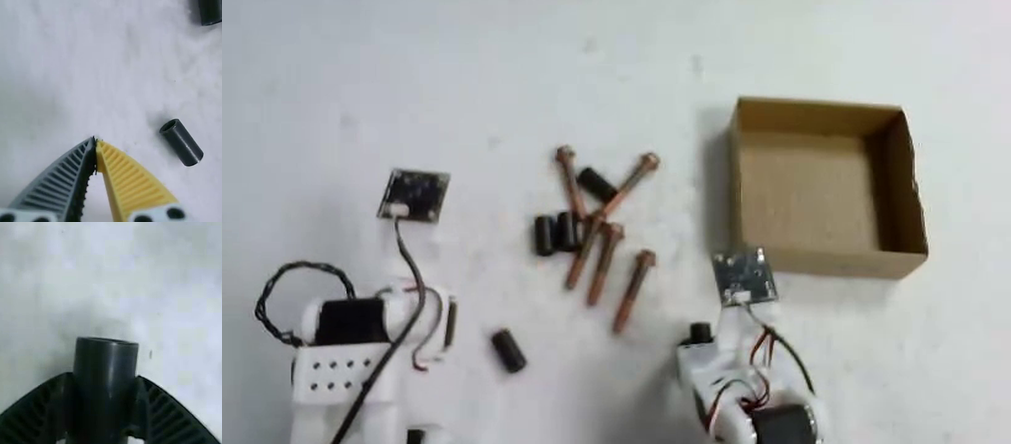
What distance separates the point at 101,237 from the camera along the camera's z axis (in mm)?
133

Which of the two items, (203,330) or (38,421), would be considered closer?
(38,421)

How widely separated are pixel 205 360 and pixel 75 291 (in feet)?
0.153

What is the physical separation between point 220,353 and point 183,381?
0.014 metres

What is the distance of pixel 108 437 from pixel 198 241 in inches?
2.64

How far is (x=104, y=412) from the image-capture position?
0.117 meters

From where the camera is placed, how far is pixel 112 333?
13.0 centimetres

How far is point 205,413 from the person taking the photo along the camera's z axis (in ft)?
0.411

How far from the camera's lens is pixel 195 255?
13.0 centimetres

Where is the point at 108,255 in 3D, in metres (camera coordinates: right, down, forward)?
(-0.001, -0.025, 0.132)

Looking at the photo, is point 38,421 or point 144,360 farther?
point 144,360

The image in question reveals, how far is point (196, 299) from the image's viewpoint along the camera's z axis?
12.9 cm

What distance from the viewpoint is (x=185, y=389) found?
4.97 inches

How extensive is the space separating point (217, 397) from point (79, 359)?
0.144 ft

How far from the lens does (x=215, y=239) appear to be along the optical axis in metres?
0.130

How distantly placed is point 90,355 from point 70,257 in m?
0.035

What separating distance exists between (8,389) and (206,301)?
0.226 ft

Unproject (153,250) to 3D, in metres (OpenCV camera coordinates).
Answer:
(0.014, -0.026, 0.131)

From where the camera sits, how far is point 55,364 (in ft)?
0.428

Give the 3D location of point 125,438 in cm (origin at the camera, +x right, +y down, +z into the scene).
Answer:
(0.4, 3.2, 12.2)

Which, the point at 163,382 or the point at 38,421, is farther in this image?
the point at 163,382
